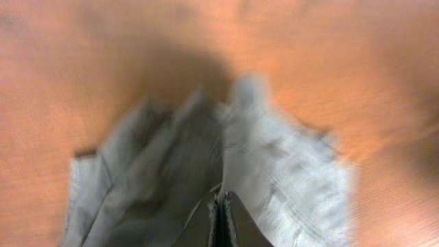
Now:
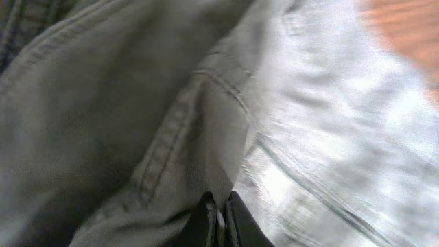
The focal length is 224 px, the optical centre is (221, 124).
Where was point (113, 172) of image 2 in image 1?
[168, 197]
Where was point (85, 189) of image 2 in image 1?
[154, 204]
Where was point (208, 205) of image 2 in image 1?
on the gripper
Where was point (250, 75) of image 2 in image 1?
[244, 151]
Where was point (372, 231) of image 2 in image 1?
out of view
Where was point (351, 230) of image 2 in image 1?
out of view
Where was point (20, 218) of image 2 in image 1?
[124, 214]
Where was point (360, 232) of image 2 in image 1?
out of view
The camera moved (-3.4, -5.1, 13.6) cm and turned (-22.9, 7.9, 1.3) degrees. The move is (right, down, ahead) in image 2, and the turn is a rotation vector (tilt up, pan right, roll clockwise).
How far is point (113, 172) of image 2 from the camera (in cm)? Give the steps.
In image 1: (168, 197)
Lens distortion: small
Corrected for the turn = (168, 197) rotated by (22.9, -7.9, -1.3) degrees = (138, 107)
Parallax in y = 107 - 172 = -65 px
Pixels from centre = 107 - 124 = -17 px
Depth = (focal length × move down - pixels from centre × move ahead) / parallax = (224 × (-5.1) - (-17) × 13.6) / (-65) = (-1142.4 - (-231.2)) / (-65) = -911.2 / (-65) = 14.0 cm
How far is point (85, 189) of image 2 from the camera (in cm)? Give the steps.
In image 1: (154, 204)
Lens distortion: small
Corrected for the turn = (154, 204) rotated by (22.9, -7.9, -1.3) degrees = (124, 115)
Parallax in y = 115 - 189 = -74 px
Pixels from centre = 115 - 124 = -9 px
Depth = (focal length × move down - pixels from centre × move ahead) / parallax = (224 × (-5.1) - (-9) × 13.6) / (-74) = (-1142.4 - (-122.4)) / (-74) = -1020 / (-74) = 13.8 cm
